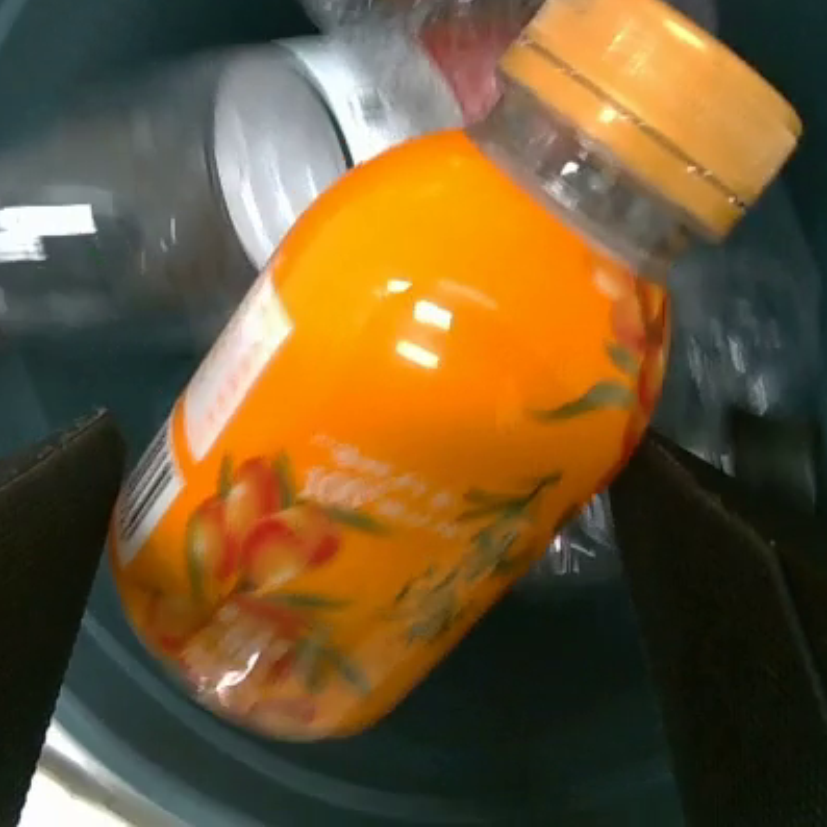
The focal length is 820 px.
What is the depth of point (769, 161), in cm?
9.7
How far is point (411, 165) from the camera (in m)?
0.108
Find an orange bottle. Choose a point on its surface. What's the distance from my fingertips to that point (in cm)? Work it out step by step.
Where the fingertips would meet: pixel (361, 430), depth ≈ 14.9 cm
Orange bottle: pixel (434, 373), depth ≈ 10.1 cm
Ahead = object depth − fingertip depth = 10.1 − 14.9 = -4.8 cm
Right of the fingertips ≈ 1.1 cm
Down from the fingertips ≈ -1.2 cm
Distance = √(ahead² + right² + down²) = √((-4.8)² + 1.1² + (-1.2)²) = 5.1 cm
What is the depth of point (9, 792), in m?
0.109
